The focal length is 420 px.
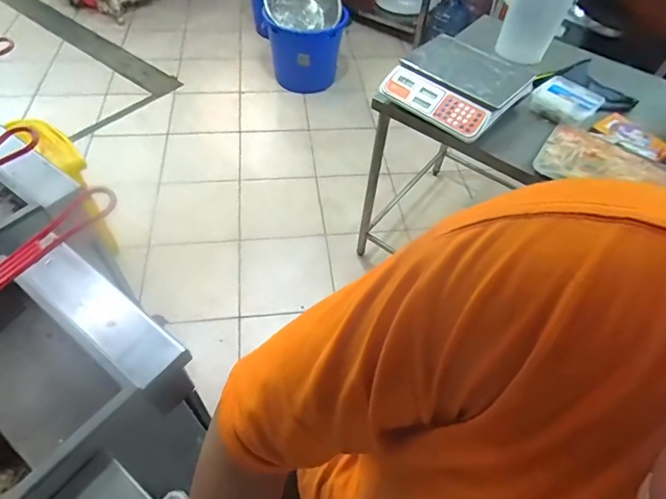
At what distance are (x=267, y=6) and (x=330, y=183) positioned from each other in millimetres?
1110

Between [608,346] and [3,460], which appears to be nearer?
[608,346]

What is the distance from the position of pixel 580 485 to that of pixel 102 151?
2483 millimetres

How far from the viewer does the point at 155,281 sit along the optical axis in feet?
5.513

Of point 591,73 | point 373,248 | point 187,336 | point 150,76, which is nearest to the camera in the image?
point 591,73

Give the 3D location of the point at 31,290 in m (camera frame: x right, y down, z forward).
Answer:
(-0.531, 0.072, 0.730)

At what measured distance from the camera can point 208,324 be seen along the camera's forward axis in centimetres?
164.9

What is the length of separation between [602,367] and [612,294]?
0.094ft

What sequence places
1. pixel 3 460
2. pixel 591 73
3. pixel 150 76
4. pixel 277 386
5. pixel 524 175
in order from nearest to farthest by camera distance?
pixel 277 386
pixel 3 460
pixel 524 175
pixel 591 73
pixel 150 76

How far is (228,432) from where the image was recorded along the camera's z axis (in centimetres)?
31.9

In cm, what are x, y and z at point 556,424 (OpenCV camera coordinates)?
(9.3, 7.3, 17.3)

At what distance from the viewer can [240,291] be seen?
6.019 ft

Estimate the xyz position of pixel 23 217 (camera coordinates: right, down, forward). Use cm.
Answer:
(-63.0, -6.4, 84.6)

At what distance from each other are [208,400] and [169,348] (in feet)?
3.014

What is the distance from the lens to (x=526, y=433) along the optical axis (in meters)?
0.182

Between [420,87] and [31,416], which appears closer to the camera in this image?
[31,416]

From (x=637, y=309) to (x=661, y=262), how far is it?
1.9 centimetres

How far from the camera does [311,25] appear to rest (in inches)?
96.80

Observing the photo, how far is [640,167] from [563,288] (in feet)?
4.017

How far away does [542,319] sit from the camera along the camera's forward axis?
166 millimetres

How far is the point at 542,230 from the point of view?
17.3 cm

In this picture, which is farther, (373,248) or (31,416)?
(373,248)

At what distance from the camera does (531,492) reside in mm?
190
